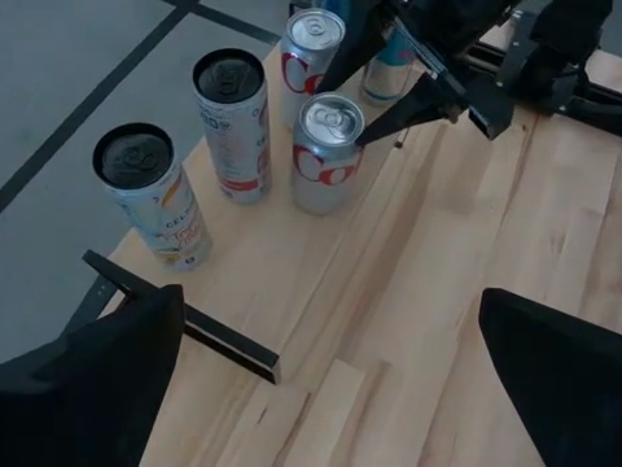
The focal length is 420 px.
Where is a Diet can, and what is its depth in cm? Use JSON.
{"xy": [331, 123], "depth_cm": 33.7}
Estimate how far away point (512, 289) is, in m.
0.574
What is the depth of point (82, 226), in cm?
149.7
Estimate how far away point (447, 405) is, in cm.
51.0
